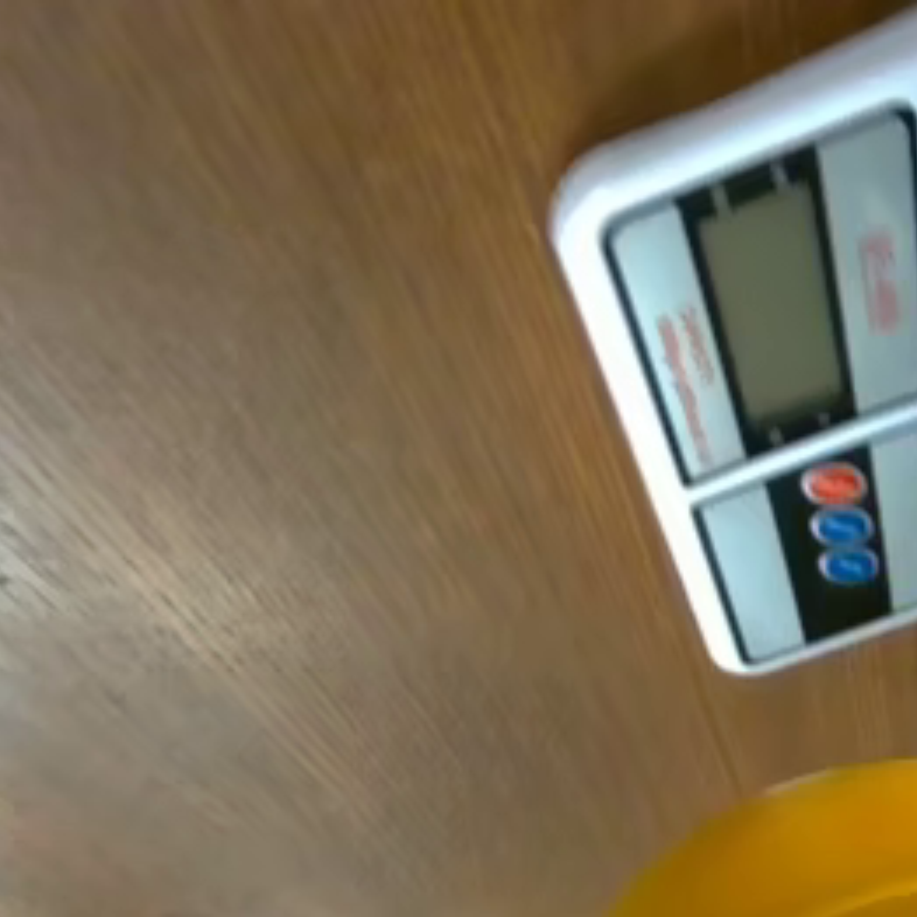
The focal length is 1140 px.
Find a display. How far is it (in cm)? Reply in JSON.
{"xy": [757, 239], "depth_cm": 20.1}
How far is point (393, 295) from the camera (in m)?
0.206
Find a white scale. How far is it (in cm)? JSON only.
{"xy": [848, 246], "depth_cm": 20.6}
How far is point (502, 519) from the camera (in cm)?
25.4
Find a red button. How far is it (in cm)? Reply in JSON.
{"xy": [834, 484], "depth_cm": 25.3}
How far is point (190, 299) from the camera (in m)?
0.193
